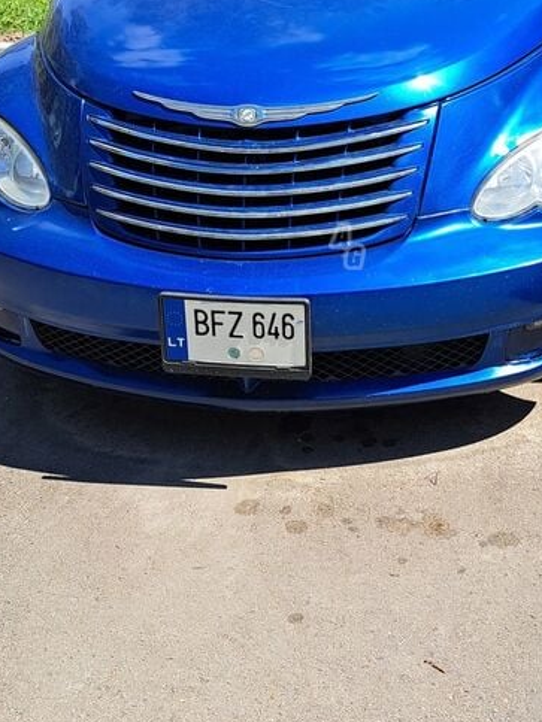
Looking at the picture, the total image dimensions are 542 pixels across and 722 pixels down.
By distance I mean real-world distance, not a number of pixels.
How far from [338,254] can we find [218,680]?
1045mm

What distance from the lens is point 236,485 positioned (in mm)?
3529

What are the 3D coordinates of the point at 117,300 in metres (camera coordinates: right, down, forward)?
(-0.38, -0.15, 3.34)

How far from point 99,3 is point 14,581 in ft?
5.49

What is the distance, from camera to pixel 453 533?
328 centimetres

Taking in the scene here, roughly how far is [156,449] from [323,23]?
49.1 inches

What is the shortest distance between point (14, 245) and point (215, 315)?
0.62 m

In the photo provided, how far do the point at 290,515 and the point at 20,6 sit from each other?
20.8 feet

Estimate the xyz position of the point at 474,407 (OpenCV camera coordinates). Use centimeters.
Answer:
(59, 13, 385)

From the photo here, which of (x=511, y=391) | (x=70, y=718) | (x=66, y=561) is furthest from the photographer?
(x=511, y=391)

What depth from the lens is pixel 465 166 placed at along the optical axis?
10.8 ft

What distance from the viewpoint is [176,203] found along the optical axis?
3.35 meters

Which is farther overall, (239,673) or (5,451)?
(5,451)

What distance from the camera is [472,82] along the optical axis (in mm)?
3349

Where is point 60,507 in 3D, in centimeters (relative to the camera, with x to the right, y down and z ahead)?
(-53, 37, 348)

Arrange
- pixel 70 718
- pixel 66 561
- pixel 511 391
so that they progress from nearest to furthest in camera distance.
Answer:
pixel 70 718, pixel 66 561, pixel 511 391

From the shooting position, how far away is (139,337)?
3364 mm

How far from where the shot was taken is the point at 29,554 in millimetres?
3298

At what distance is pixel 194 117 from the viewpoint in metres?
3.31

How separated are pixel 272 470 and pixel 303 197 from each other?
766mm

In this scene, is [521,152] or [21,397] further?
[21,397]

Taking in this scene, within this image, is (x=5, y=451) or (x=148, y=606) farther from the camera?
(x=5, y=451)

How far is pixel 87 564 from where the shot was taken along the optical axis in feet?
10.7
